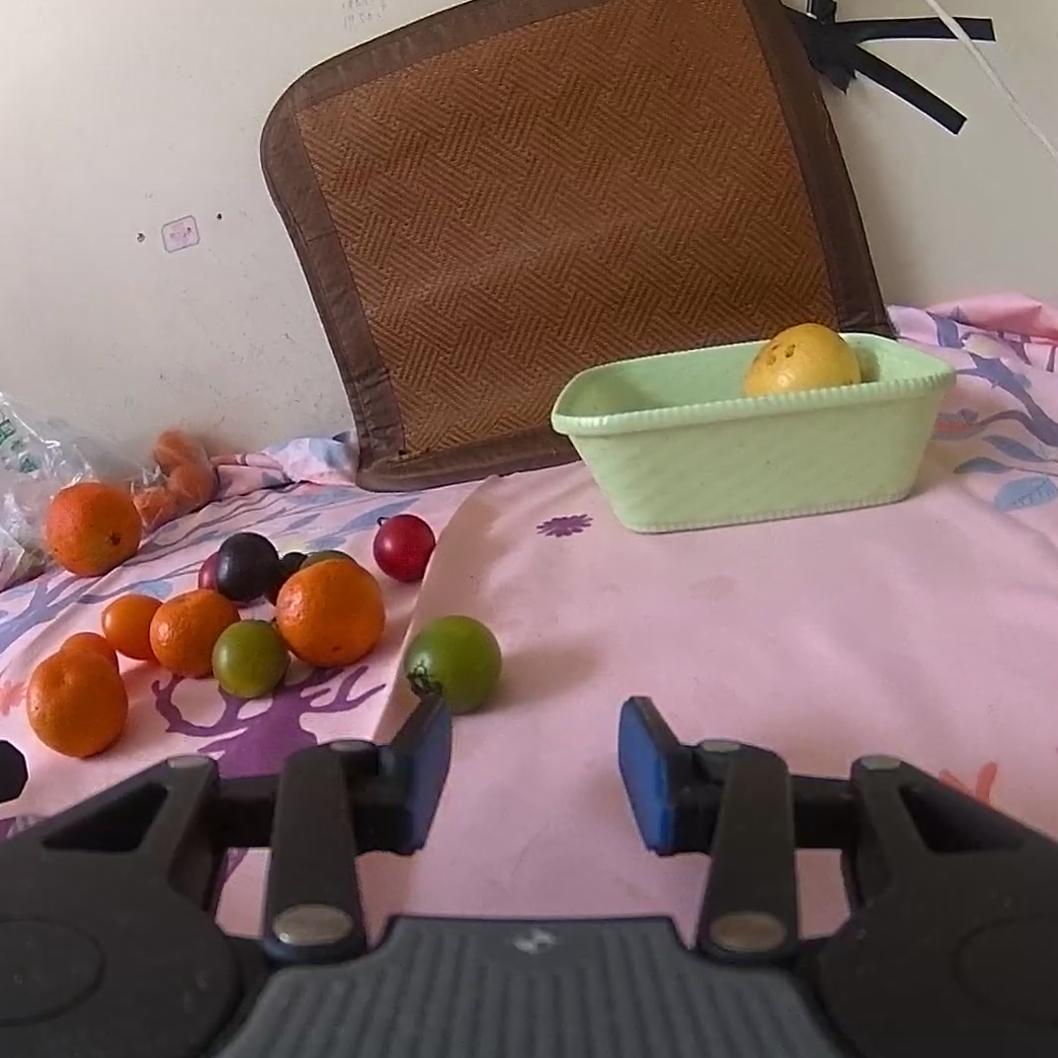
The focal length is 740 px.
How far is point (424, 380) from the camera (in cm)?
52.3
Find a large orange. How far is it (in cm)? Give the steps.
Pixel: (329, 604)
Opposite edges: (284, 637), (381, 589)
Size in pixels = sqrt((381 - 284)^2 + (637 - 589)^2) = 108 px
Real size ≈ 3.8 cm
Depth = focal length * real size / size in pixels = 740 * 3.8 / 108 = 26.0 cm
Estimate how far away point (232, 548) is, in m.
0.28
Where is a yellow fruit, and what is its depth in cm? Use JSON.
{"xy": [806, 359], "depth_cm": 34.5}
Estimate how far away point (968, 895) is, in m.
0.06
